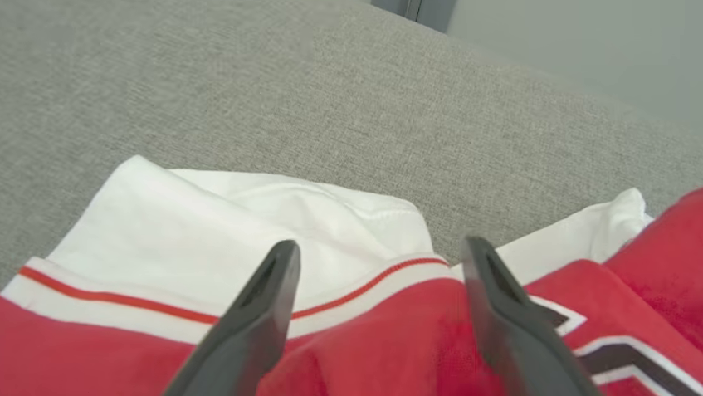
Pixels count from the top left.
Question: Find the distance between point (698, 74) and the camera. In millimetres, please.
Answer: 453 mm

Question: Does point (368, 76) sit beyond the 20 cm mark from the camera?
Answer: yes

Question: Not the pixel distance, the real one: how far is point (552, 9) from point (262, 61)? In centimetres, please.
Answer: 39.3 cm

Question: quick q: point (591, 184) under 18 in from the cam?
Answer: yes

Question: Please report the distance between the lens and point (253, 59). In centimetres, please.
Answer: 23.2 cm

